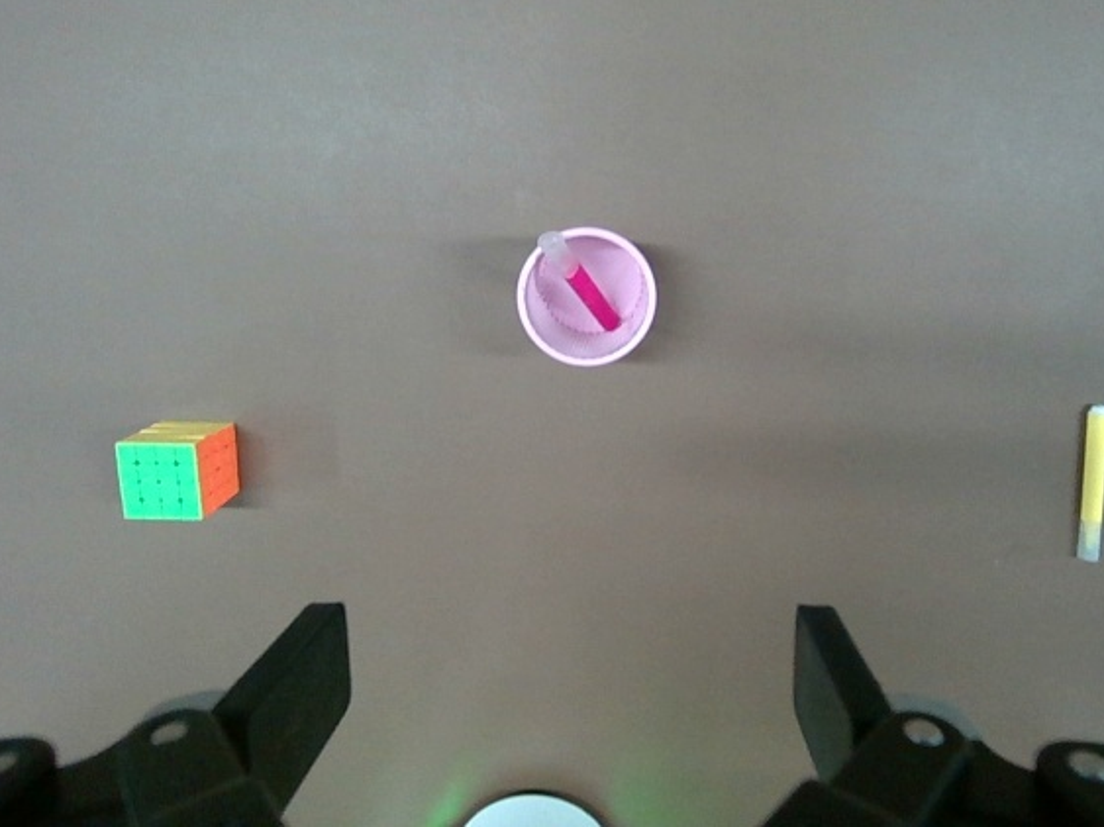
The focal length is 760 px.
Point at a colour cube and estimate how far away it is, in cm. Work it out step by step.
Pixel: (175, 465)
Edge pixels: (177, 422), (177, 520)
Size in the image = 520 - 422 = 98 px
Actual size ~ 7.7 cm
Depth = focal length * actual size / size in the image = 760 * 7.7 / 98 = 59.7 cm
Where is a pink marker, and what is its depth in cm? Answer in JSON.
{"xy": [563, 259], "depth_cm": 48.5}
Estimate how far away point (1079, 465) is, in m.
0.618
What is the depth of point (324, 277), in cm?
58.3
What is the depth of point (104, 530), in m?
0.622
